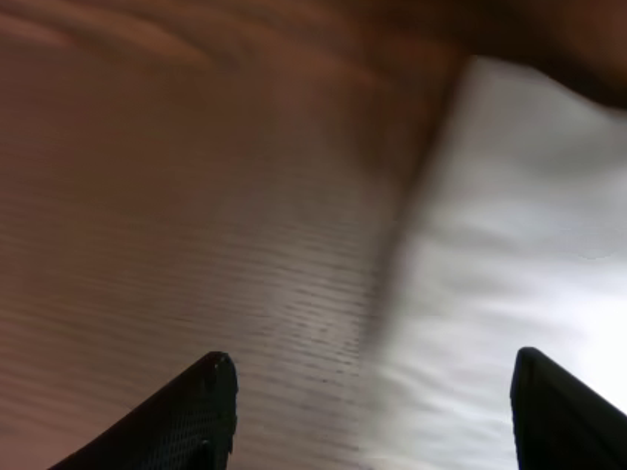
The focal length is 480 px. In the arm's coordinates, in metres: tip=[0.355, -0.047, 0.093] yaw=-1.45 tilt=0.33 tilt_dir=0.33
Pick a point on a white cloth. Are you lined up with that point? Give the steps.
White cloth: pixel (617, 242)
Spot straight below the gripper: (378, 253)
Error right in the image ≈ 0.093 m
Error up in the image ≈ 0.007 m
Image right, in the arm's axes = (cos(yaw), sin(yaw)) = (cos(-1.45), sin(-1.45)) = (0.121, -0.993)
Image up, in the arm's axes = (-sin(yaw), cos(yaw)) = (0.993, 0.121)
Move = error right * image right + error up * image up = 0.093 * (0.121, -0.993) + 0.007 * (0.993, 0.121) = (0.018, -0.092) m
New position = tip + move = (0.355, -0.047) + (0.018, -0.092) = (0.373, -0.139) m
Distance to move = sqrt(0.018^2 + (-0.092)^2) = 0.094 m
Lined up (within 0.02 m)? 0.094 >= 0.02, so no
